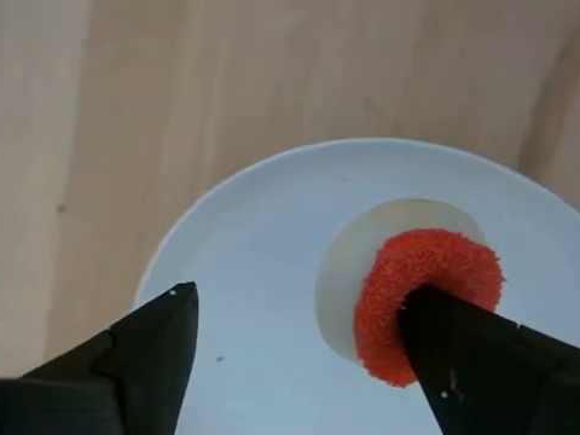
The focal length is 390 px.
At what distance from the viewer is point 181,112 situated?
0.169 meters

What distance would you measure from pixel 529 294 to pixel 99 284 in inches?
7.42

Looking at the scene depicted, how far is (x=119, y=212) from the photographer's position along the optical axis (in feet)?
0.596

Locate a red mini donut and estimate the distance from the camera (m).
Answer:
(406, 262), 0.097 m

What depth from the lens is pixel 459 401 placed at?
0.081m

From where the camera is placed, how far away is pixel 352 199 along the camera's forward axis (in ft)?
0.488

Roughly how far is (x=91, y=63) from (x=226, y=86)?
6.6cm

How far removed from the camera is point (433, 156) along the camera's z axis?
13.3 cm

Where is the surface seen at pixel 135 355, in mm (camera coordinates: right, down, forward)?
(-26, 23, 64)

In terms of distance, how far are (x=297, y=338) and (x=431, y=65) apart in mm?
123

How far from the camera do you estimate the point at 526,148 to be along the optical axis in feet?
0.502

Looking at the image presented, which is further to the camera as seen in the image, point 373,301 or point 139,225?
point 139,225

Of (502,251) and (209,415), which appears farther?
(209,415)

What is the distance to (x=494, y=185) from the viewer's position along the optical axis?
0.437ft

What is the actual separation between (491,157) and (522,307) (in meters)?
0.057

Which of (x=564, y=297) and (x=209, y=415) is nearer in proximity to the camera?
(x=564, y=297)

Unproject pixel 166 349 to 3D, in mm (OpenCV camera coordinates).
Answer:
(-25, 27, 77)

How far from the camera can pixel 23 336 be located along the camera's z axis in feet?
0.677
